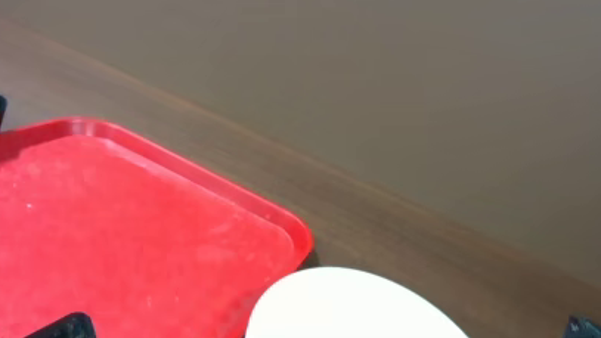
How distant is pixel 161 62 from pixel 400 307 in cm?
50.7

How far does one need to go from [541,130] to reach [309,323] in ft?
1.215

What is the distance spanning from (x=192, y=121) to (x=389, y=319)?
1.284 ft

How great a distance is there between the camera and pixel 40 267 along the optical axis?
0.342 meters

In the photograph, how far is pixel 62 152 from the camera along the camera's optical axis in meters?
0.480

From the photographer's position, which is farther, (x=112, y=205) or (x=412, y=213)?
(x=412, y=213)

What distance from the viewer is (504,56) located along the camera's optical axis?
0.535 m

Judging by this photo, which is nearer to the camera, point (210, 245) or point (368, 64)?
point (210, 245)

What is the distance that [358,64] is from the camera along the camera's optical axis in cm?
60.1

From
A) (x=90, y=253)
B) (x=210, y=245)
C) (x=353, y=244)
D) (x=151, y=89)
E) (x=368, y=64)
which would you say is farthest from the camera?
(x=151, y=89)

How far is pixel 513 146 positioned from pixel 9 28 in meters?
0.746

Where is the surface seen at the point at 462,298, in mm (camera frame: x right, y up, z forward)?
(160, -128, 463)

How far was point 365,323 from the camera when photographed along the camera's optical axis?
0.366m

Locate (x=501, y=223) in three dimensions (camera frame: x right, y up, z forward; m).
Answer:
(0.255, -0.069, 0.594)

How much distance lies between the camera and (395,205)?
604 mm

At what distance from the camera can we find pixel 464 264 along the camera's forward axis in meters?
0.522

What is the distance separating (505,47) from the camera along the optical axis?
0.531 m

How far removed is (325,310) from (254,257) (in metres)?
0.090

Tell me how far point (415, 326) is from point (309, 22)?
39.7 cm

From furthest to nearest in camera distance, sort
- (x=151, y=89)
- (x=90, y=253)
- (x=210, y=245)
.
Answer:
(x=151, y=89), (x=210, y=245), (x=90, y=253)

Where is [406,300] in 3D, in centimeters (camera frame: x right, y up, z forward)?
(8.6, -10.5, 38.1)

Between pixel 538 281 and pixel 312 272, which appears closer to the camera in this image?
pixel 312 272

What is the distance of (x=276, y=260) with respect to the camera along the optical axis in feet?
1.404
